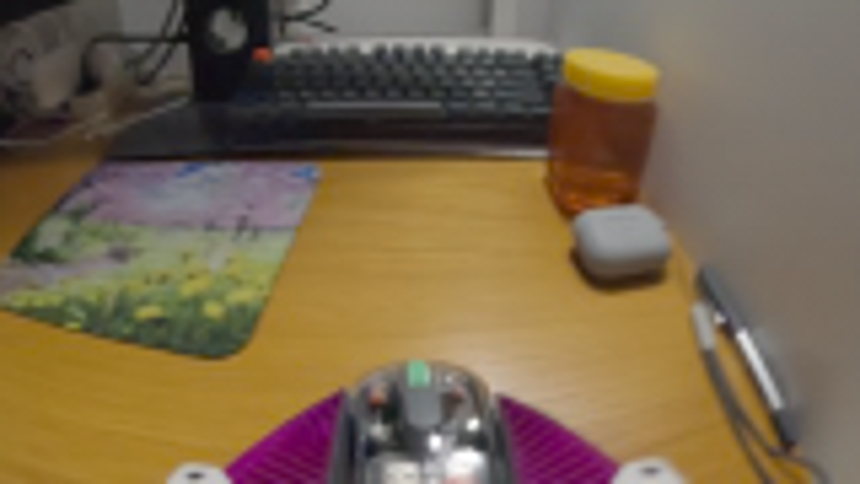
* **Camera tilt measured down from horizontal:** 37 degrees
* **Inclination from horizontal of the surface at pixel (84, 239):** 0 degrees
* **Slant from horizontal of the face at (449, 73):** 14 degrees
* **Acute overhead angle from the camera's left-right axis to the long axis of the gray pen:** 87 degrees
